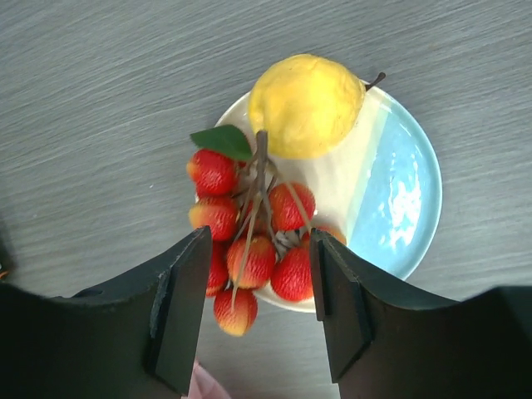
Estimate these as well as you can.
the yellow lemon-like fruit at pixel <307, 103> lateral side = Right.
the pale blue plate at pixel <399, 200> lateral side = Right.
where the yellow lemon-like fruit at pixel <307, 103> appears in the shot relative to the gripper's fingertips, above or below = Above.
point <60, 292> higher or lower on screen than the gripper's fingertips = Lower.
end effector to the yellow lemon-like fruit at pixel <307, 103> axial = 0.093 m.
